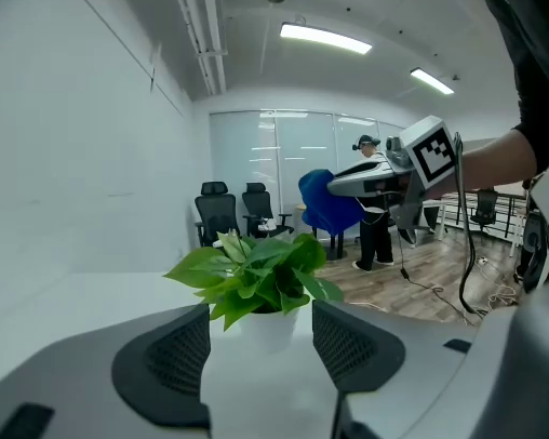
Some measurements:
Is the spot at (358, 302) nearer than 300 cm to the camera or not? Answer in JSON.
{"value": true}
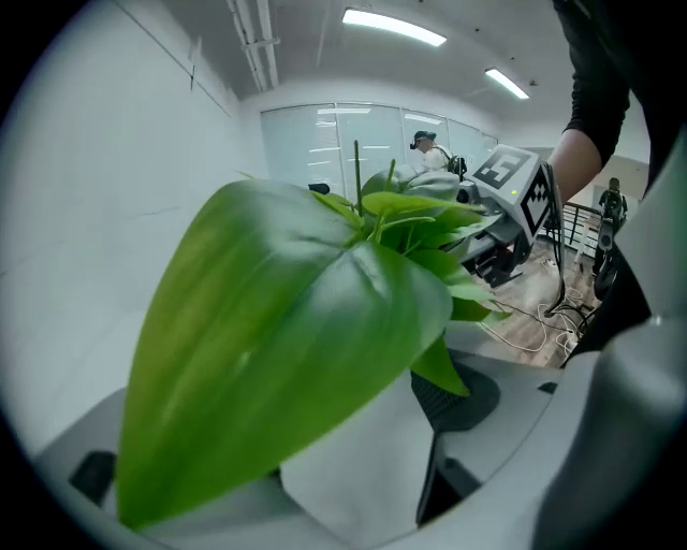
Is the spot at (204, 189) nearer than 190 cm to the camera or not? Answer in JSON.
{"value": true}
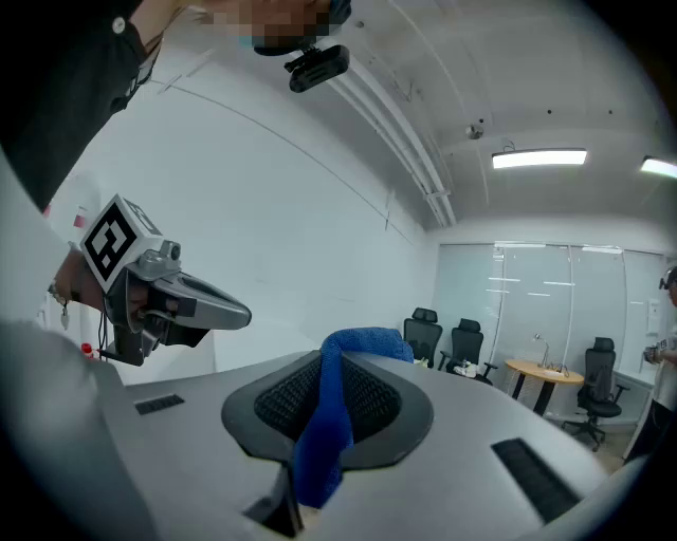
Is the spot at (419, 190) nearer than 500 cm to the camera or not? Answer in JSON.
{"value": true}
